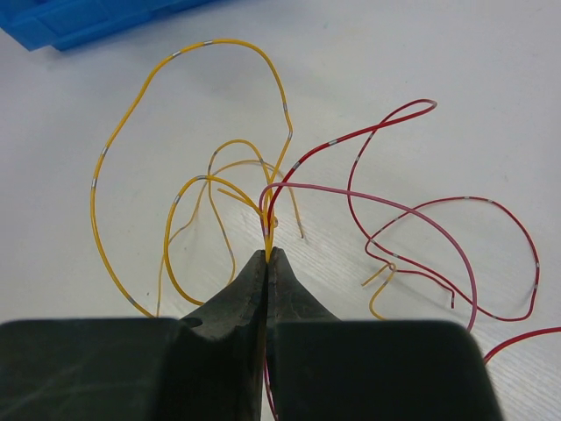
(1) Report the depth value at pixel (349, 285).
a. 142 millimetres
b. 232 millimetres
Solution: b. 232 millimetres
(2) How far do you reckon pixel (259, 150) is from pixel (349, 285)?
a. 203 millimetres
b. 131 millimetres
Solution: b. 131 millimetres
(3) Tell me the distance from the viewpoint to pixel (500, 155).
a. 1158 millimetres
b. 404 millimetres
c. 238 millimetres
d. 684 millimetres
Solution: c. 238 millimetres
